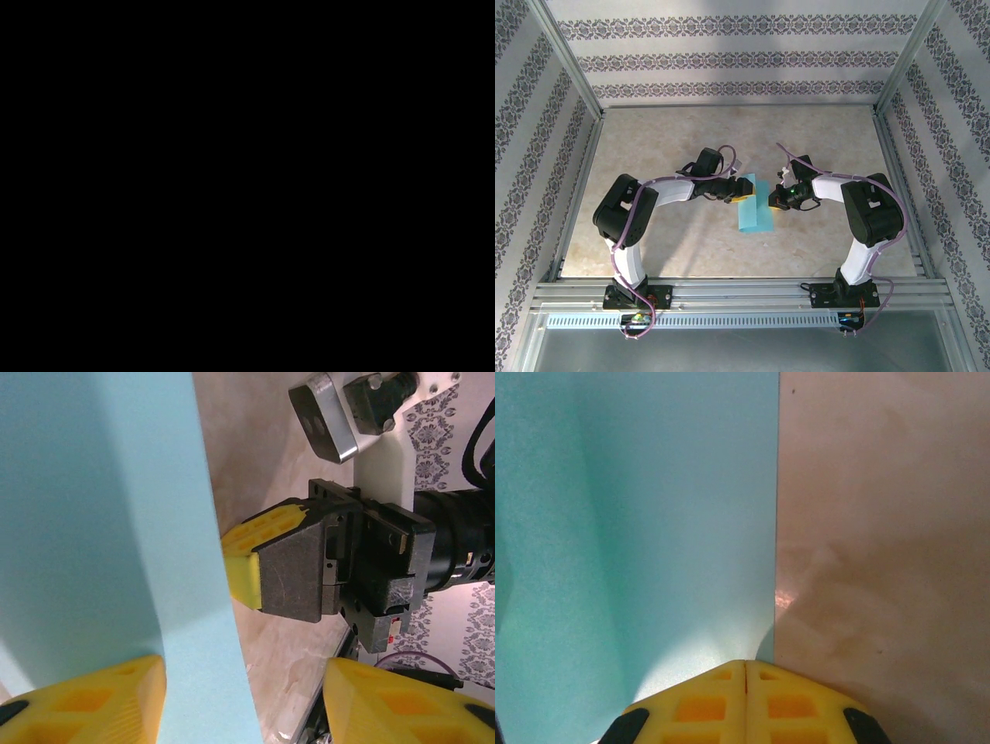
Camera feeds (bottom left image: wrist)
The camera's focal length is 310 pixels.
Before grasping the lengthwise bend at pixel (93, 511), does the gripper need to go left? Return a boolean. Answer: true
